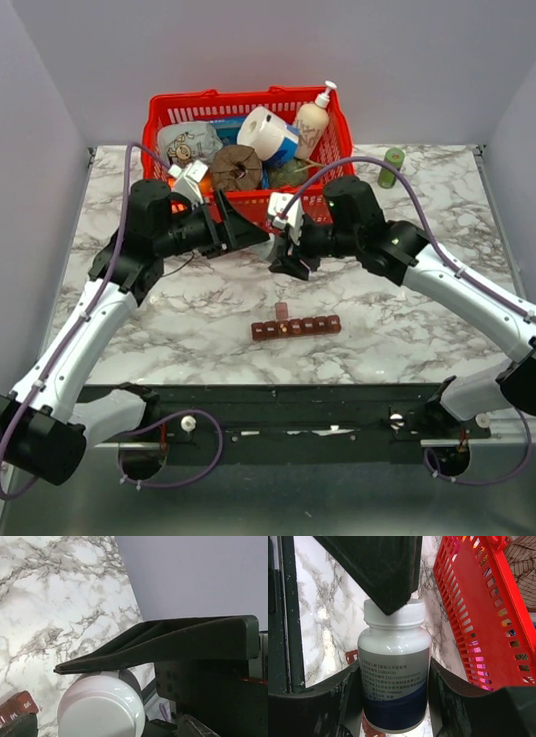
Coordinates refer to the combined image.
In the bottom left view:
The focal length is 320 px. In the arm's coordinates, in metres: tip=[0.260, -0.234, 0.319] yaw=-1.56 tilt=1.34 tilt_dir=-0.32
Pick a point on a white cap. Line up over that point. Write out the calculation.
White cap: at (100, 720)
Spot straight below the gripper: (92, 721)
Offset right in the picture ~ 0.003 m
Offset up in the picture ~ 0.001 m
Picture right, in the arm's axes = (cos(yaw), sin(yaw)) = (cos(-1.56), sin(-1.56)) = (0.011, -1.000)
Picture up, in the arm's axes = (-sin(yaw), cos(yaw)) = (1.000, 0.011)
Move = offset right * picture right + offset up * picture up = 0.003 * (0.011, -1.000) + 0.001 * (1.000, 0.011) = (0.001, -0.003) m
New position = tip + move = (0.260, -0.234) + (0.001, -0.003) = (0.261, -0.237) m
Length of the move = sqrt(0.001**2 + (-0.003)**2) = 0.003 m
Lined up before the move (within 0.02 m)? 0.003 < 0.02, so yes
